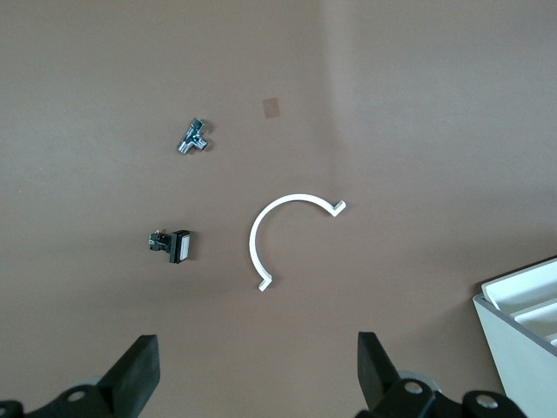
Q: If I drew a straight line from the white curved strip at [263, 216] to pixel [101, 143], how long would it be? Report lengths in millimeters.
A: 294mm
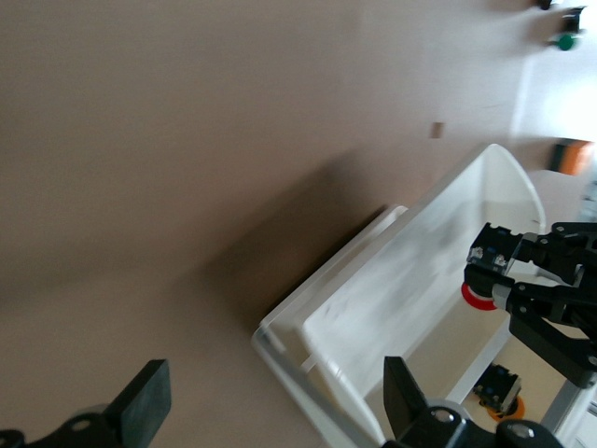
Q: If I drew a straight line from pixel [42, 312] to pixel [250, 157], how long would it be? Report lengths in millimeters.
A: 216mm
